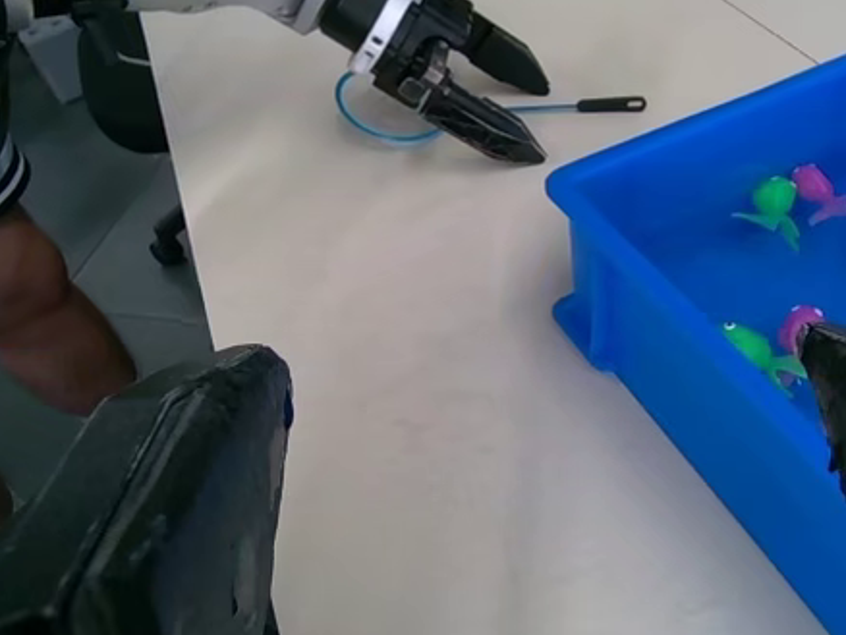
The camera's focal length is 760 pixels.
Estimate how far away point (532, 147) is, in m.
0.411
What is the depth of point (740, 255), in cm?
34.3
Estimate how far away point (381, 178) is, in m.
0.424
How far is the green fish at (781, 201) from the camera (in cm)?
35.1
